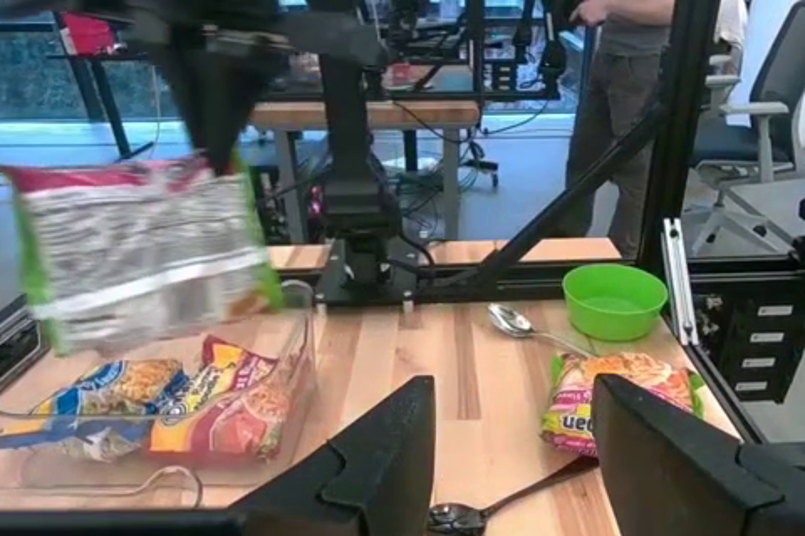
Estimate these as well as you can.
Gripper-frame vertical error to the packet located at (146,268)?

down by 2.2 cm

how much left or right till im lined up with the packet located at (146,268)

left by 17.8 cm

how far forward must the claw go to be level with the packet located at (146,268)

~17.0 cm

